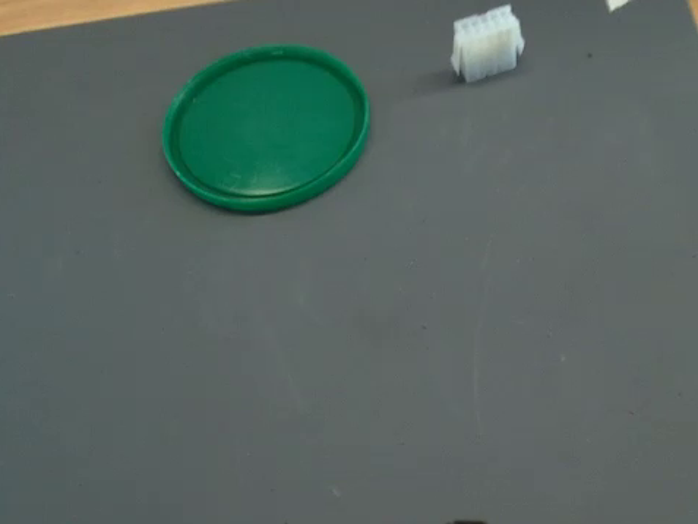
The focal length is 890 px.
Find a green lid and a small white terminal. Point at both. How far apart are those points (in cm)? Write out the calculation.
Green lid: at (267, 128), depth ≈ 37.9 cm
Small white terminal: at (488, 46), depth ≈ 37.1 cm
Gap in the image plane ≈ 9.8 cm
Depth gap = 37.9 - 37.1 = 0.8 cm
Straight-line distance = √(gap in the image plane² + depth gap²) = √(9.8² + 0.8²) = 9.8 cm
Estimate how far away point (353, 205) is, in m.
0.356
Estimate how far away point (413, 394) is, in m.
0.313
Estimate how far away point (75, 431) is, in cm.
32.0
